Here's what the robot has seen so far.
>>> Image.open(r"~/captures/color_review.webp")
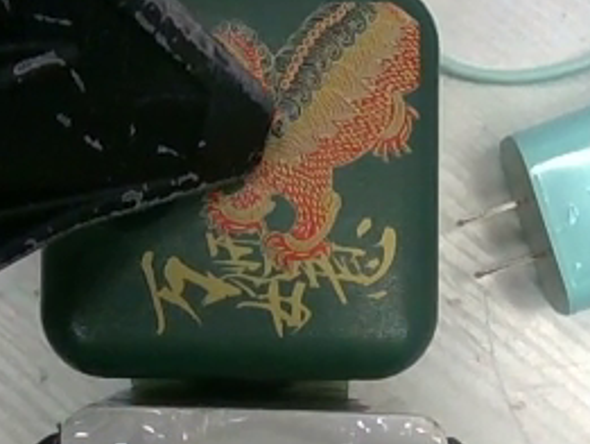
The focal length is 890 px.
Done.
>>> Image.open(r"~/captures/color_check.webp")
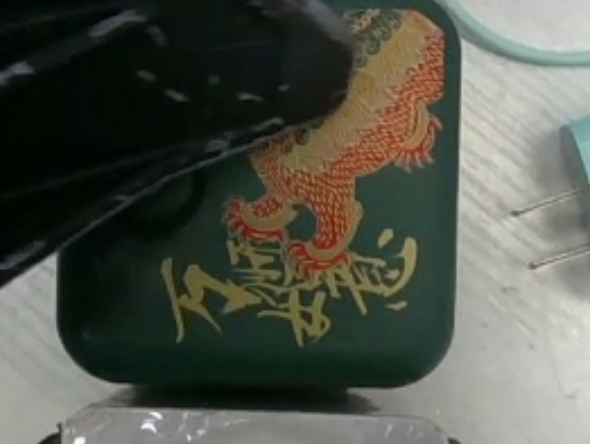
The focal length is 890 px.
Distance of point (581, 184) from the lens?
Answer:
The camera is 7.8 in from point (581, 184).
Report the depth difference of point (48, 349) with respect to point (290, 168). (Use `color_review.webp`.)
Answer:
Around 3.5 in deeper.
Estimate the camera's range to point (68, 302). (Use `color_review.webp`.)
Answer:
It's about 4.8 in away.
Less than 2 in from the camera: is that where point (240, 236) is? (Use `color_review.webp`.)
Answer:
nope
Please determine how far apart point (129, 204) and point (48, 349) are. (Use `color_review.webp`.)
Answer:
Estimated: 4.4 in.
